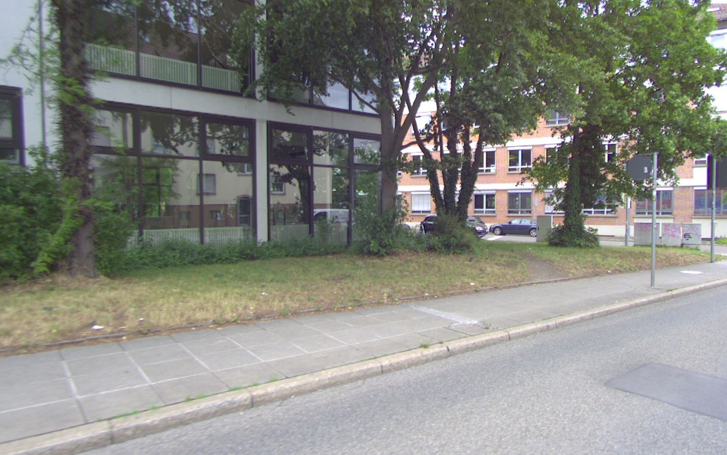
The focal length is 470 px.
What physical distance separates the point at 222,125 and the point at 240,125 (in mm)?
570

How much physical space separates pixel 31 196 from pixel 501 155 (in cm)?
3848

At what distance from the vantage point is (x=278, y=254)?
12127 millimetres

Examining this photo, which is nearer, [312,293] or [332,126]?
[312,293]

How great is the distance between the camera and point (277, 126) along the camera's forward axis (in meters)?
13.0

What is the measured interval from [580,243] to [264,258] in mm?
12514

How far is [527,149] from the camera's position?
154 ft

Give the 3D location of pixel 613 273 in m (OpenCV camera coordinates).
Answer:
(6.61, 1.17, 12.03)

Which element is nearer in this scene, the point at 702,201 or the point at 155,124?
the point at 155,124

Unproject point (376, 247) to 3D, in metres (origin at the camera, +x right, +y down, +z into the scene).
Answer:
(0.35, 0.48, 11.74)

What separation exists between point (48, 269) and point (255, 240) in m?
5.60

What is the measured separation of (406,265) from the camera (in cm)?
1039

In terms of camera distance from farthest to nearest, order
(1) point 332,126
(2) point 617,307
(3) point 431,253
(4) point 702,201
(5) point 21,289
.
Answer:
1. (4) point 702,201
2. (1) point 332,126
3. (3) point 431,253
4. (2) point 617,307
5. (5) point 21,289

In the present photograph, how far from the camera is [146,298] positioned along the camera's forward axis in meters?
6.45

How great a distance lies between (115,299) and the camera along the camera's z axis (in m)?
6.40

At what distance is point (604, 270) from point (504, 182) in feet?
97.4

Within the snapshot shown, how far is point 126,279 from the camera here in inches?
307

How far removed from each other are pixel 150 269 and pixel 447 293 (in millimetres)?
5927

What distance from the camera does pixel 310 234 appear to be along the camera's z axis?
1344cm

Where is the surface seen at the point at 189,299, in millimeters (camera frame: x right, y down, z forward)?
(-2358, 943, 6543)

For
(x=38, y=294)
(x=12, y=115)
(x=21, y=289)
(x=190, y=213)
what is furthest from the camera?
(x=190, y=213)

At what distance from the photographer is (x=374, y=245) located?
38.7ft
